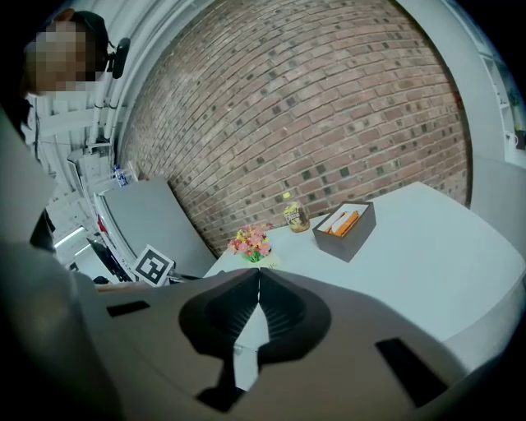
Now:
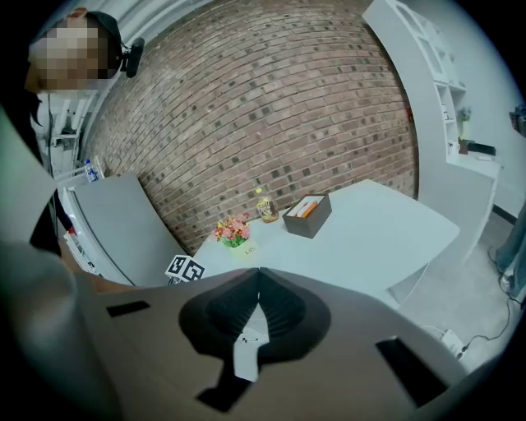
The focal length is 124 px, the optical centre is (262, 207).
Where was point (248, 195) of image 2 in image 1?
[276, 199]
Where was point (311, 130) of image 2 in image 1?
[348, 120]
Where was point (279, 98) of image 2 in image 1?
[304, 85]
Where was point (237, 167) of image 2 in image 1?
[262, 168]
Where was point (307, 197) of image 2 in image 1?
[346, 205]
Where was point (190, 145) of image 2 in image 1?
[213, 147]
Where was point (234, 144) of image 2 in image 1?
[258, 143]
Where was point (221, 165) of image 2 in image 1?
[245, 167]
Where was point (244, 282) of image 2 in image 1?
on the gripper
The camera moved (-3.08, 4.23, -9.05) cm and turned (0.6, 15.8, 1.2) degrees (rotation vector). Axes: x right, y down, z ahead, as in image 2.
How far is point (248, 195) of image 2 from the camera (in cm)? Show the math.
Match in image 1: (276, 199)
Lens distortion: small
Corrected for the turn = (276, 199) rotated by (-0.6, -15.8, -1.2) degrees = (241, 200)
Shift in x = 241 − 248 = -7 px, too small to triangulate
Estimated depth ≈ 80.1 cm
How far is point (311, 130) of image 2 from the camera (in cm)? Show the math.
Match in image 1: (348, 120)
Lens distortion: too large to triangulate
Estimated depth ≈ 62.0 cm
